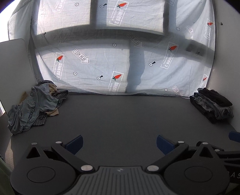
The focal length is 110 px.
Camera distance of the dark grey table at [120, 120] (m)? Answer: roughly 0.636 m
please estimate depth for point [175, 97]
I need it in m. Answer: roughly 0.941 m
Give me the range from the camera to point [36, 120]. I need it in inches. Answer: roughly 21.5 in
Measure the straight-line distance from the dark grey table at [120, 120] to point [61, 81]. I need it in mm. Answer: roughly 600 mm
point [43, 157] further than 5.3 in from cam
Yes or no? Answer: no
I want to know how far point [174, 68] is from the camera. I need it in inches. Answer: roughly 31.9 in
